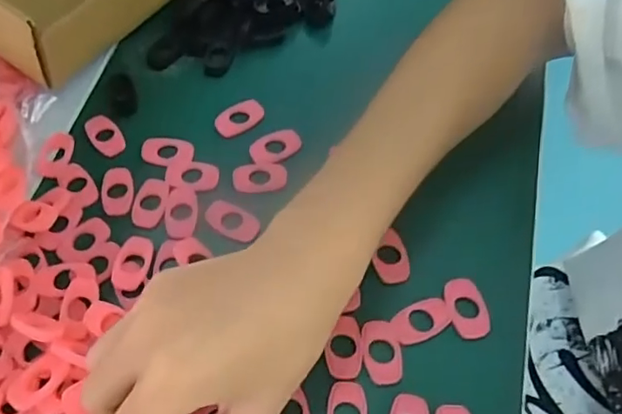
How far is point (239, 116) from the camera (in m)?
0.357
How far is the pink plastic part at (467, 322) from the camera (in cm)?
29.1
